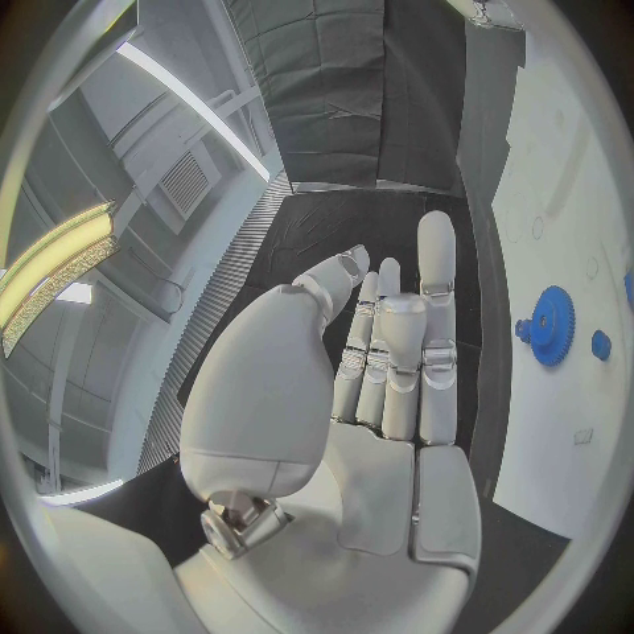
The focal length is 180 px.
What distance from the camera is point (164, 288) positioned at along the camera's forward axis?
59.90 inches

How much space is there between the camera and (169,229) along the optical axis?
1.48m

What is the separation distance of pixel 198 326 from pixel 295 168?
127.9 centimetres

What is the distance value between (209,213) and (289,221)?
49.97 inches

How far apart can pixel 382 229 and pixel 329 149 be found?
24.96 inches

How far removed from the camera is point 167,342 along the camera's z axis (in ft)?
3.95

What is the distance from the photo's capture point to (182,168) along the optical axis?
135.6cm

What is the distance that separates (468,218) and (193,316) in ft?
6.56

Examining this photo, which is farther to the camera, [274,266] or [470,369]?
[274,266]

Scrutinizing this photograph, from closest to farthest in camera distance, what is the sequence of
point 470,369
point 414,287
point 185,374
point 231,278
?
point 470,369
point 414,287
point 185,374
point 231,278

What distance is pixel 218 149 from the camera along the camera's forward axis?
1713 mm

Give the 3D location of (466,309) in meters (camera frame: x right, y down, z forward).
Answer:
(0.675, -0.033, 0.668)

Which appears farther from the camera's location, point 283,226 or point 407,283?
point 283,226

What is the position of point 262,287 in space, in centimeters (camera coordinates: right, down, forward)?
(-35.8, -15.6, 108.2)

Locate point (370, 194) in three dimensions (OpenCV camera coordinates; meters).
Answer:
(0.352, -0.691, 1.120)

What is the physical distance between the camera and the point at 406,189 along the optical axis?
103.8 centimetres

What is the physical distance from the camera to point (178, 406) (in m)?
0.92

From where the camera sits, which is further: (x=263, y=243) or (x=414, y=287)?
(x=263, y=243)

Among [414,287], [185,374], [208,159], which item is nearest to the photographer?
[414,287]

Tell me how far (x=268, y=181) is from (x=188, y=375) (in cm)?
185.6

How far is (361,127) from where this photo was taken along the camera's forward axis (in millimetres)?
871

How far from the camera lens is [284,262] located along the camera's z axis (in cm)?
111.4

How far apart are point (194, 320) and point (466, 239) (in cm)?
187.9
